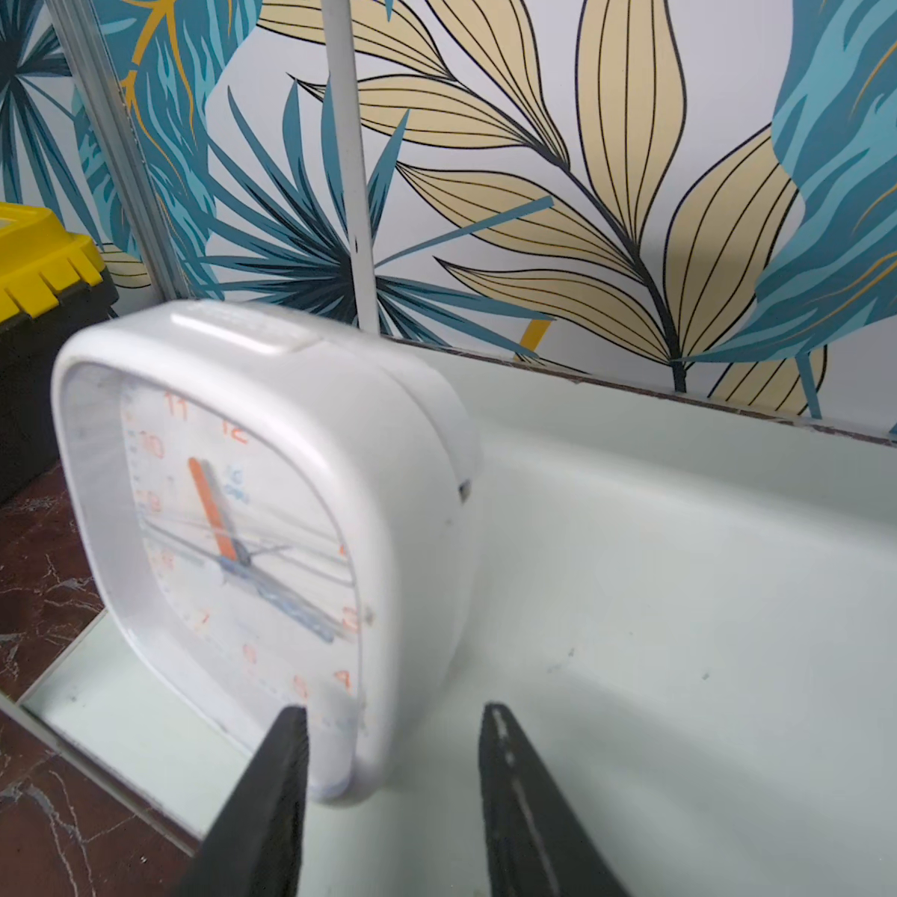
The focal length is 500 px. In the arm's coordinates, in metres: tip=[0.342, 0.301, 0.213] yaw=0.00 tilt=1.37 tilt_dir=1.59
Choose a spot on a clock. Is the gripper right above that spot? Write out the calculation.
Clock: pixel (256, 605)
Spot straight below the gripper: (394, 729)
Gap right in the picture ≈ -0.030 m
Gap up in the picture ≈ 0.022 m
Picture right, in the arm's axes = (cos(yaw), sin(yaw)) = (cos(0.00), sin(0.00)) = (1.000, 0.000)
Picture up, in the arm's axes = (-sin(yaw), cos(yaw)) = (0.000, 1.000)
Move = gap right * picture right + gap up * picture up = -0.030 * (1.000, 0.000) + 0.022 * (0.000, 1.000) = (-0.030, 0.022) m
Target = tip + move = (0.342, 0.301) + (-0.030, 0.022) = (0.312, 0.323) m
Length of the move = sqrt((-0.030)^2 + 0.022^2) = 0.037 m
Lined up (within 0.02 m)? 0.037 >= 0.02, so no
